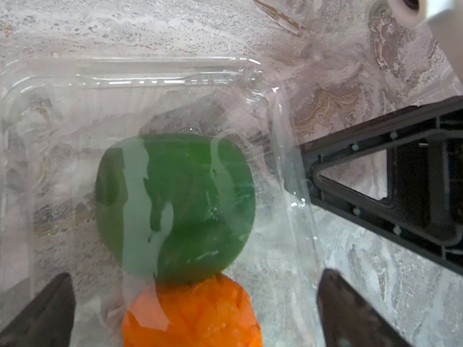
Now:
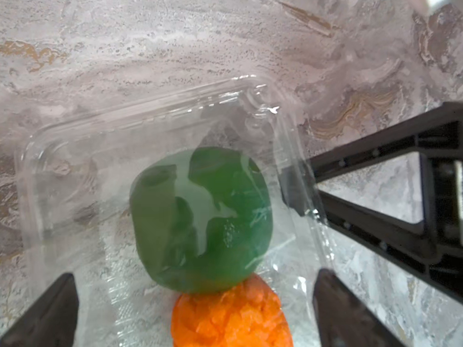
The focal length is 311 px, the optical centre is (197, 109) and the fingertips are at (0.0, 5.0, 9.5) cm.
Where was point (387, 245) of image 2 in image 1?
[401, 229]
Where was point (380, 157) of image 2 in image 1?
[396, 140]
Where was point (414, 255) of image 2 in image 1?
[432, 238]
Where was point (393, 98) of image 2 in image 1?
[356, 98]
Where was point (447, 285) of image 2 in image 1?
out of view
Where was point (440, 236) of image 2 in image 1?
[454, 217]
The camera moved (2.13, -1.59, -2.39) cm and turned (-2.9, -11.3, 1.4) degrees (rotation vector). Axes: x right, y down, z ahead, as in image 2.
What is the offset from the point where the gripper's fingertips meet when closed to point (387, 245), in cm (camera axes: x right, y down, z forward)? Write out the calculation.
In image 1: (401, 229)
Lens distortion: small
Without the rotation = (401, 229) rotated by (2.9, 11.3, -1.4) degrees = (501, 224)
Shift in x = 501 - 387 = 114 px
Pixels from centre = 501 - 197 = 304 px
Depth = (focal length * move right - pixels from centre * move ahead) / shift = (311 * 2.13 - 304 * (-2.39)) / 114 = (662.43 - (-726.56)) / 114 = 1388.99 / 114 = 12.2 cm
Right of the camera ≈ 7.5 cm
Down from the camera ≈ 5.0 cm
Offset = (right, down, depth) - fingertips = (7.5, 5.0, 12.2) - (0.0, 5.0, 9.5) = (7.5, 0.0, 2.7) cm
Between the fingers? no
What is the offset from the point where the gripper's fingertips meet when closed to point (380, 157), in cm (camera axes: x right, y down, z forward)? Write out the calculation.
In image 1: (396, 140)
Lens distortion: small
Without the rotation = (396, 140) rotated by (2.9, 11.3, -1.4) degrees = (496, 122)
Shift in x = 496 - 380 = 116 px
Pixels from centre = 496 - 197 = 299 px
Depth = (focal length * move right - pixels from centre * move ahead) / shift = (311 * 2.13 - 299 * (-2.39)) / 116 = (662.43 - (-714.61)) / 116 = 1377.04 / 116 = 11.9 cm
Right of the camera = (x - centre x) * depth / focal length = (380 - 197) * 11.9 / 311 = 7.0 cm
Down from the camera = (y - centre y) * depth / focal length = (157 - 109) * 11.9 / 311 = 1.8 cm
Offset = (right, down, depth) - fingertips = (7.0, 1.8, 11.9) - (0.0, 5.0, 9.5) = (7.0, -3.2, 2.4) cm
Between the fingers? no
